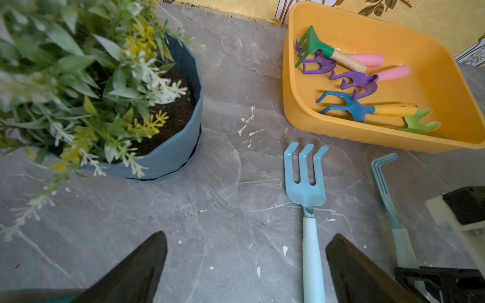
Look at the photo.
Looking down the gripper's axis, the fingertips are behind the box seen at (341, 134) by 7.5 inches.
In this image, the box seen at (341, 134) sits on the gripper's right.
